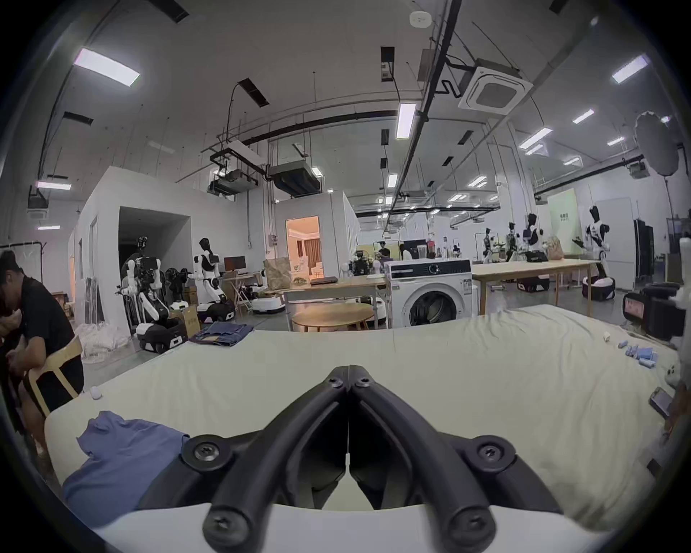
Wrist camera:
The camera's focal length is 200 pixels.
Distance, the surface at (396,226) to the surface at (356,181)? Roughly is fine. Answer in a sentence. Measured point to point, the surface at (396,226) and the surface at (356,181) are 2.6 meters apart.
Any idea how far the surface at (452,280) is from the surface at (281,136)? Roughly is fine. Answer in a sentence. The surface at (452,280) and the surface at (281,136) are 6.5 meters apart.
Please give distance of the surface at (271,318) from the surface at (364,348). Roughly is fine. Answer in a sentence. The distance from the surface at (271,318) to the surface at (364,348) is 3.0 meters.
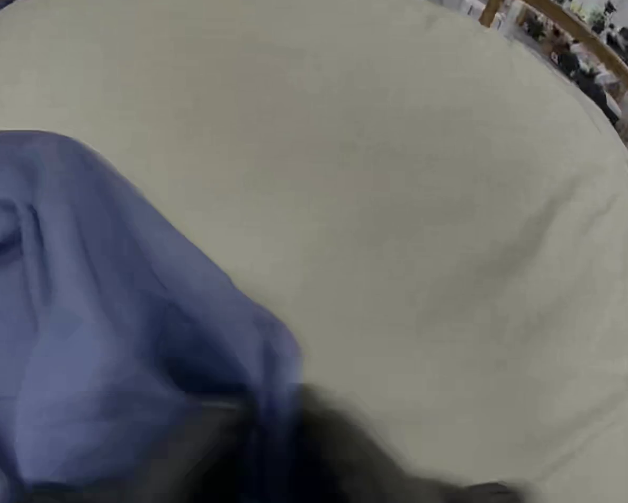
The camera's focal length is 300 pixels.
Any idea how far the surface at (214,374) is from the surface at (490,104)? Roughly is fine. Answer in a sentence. The surface at (214,374) and the surface at (490,104) are 0.3 meters apart.
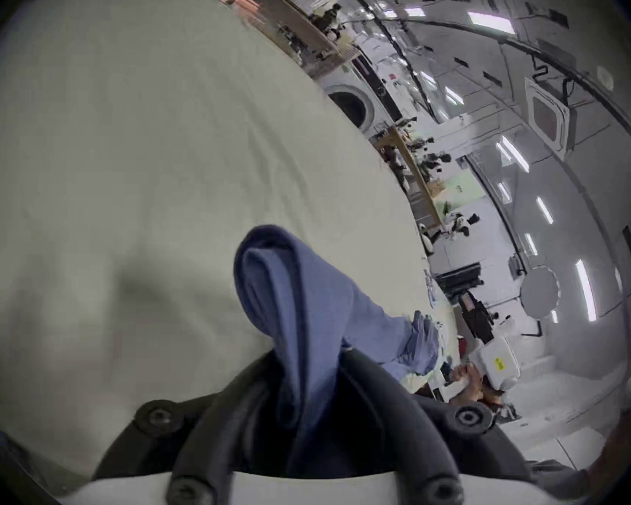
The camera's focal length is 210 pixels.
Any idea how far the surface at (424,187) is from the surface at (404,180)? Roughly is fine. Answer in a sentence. The surface at (424,187) and the surface at (404,180) are 2.8 meters apart.
